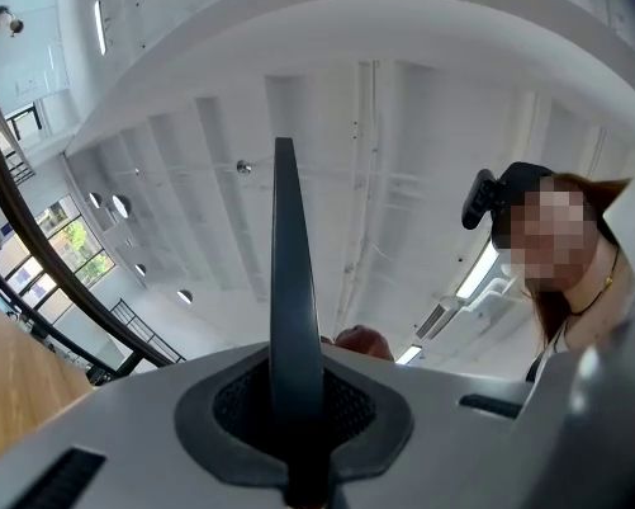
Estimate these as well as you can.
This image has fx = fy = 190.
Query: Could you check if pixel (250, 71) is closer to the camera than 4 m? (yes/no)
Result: Yes.
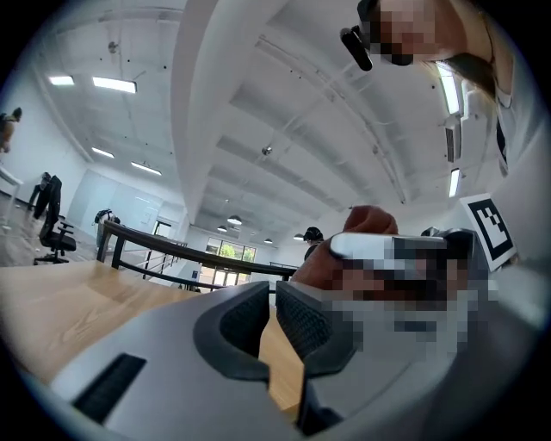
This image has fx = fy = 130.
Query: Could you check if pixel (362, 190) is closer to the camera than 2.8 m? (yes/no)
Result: No.
